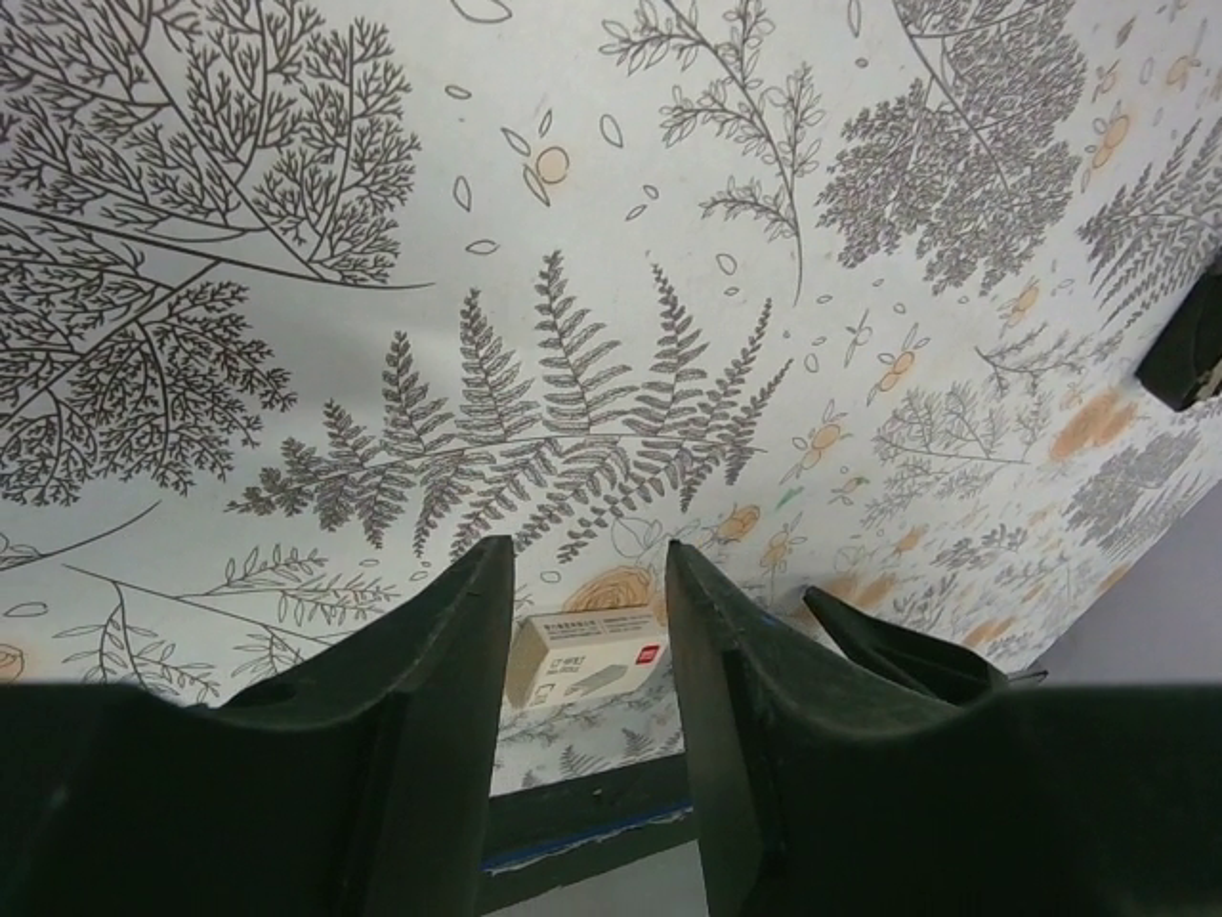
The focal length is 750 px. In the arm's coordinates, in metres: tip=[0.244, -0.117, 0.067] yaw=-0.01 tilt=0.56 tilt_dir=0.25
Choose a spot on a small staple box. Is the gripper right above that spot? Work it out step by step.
Small staple box: at (592, 654)
Where the gripper would land: (482, 418)
Gap right in the image ≈ 0.023 m
Gap up in the image ≈ -0.100 m
Image right, in the arm's axes = (cos(yaw), sin(yaw)) = (cos(-0.01), sin(-0.01)) = (1.000, -0.010)
Image up, in the arm's axes = (-sin(yaw), cos(yaw)) = (0.010, 1.000)
Move = gap right * image right + gap up * image up = 0.023 * (1.000, -0.010) + (-0.100) * (0.010, 1.000) = (0.022, -0.100) m
Goal = tip + move = (0.244, -0.117) + (0.022, -0.100) = (0.266, -0.217) m
Length of the move = sqrt(0.022^2 + (-0.100)^2) = 0.102 m
Lined up (within 0.02 m)? 0.102 >= 0.02, so no
